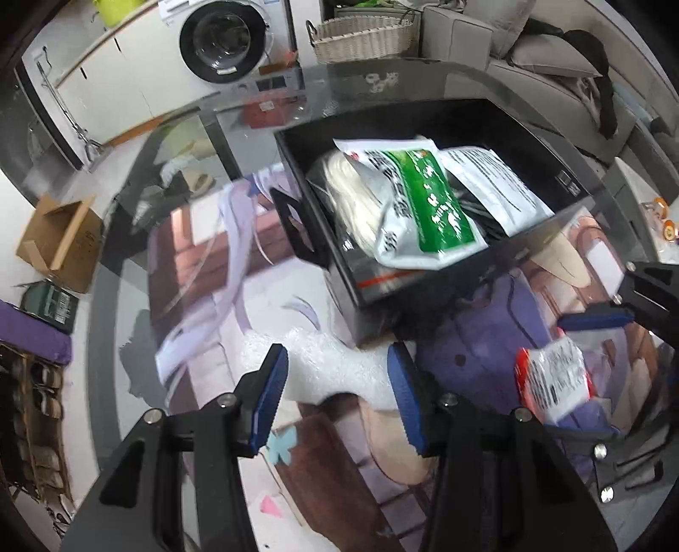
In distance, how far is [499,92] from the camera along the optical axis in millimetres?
330

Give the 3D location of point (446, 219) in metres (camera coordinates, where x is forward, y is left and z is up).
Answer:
(0.127, -0.058, 0.033)

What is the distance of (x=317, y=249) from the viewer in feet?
0.393

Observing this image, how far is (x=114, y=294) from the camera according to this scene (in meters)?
0.198

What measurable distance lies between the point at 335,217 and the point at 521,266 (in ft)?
0.485

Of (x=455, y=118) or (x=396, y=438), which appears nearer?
(x=396, y=438)

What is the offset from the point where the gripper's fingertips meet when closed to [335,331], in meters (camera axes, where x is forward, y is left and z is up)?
(0.027, 0.001, 0.005)

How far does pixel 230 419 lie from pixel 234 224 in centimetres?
16.7

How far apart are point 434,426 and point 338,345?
0.292 feet

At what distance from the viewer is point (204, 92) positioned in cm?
98.0

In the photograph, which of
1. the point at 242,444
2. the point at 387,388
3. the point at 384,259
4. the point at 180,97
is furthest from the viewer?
the point at 180,97

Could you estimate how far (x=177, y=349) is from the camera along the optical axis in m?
0.157

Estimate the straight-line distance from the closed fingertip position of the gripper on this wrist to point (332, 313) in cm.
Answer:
3.6

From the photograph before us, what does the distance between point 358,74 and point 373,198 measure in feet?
1.356

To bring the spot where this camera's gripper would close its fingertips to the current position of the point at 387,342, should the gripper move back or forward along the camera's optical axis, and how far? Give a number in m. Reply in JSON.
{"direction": "forward", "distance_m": 0.021}

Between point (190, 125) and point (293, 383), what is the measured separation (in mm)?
491

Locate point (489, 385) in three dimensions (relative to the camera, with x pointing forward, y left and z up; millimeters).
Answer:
(134, -95, -64)

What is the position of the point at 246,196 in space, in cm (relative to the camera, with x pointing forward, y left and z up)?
(21.2, 8.0, 7.6)

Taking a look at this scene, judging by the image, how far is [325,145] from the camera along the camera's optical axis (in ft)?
0.496

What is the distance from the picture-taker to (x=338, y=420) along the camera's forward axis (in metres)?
0.135

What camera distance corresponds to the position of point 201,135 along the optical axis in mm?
365

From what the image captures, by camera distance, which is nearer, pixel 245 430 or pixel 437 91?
pixel 245 430

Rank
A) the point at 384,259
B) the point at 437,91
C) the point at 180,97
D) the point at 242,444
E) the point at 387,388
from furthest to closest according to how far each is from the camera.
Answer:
the point at 180,97 > the point at 437,91 > the point at 387,388 > the point at 384,259 > the point at 242,444

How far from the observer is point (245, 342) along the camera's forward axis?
0.158 metres

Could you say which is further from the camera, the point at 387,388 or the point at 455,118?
the point at 455,118

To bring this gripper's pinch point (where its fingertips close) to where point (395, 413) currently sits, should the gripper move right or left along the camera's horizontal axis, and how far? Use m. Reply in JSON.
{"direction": "right", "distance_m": 0.033}

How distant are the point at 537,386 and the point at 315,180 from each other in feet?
0.603
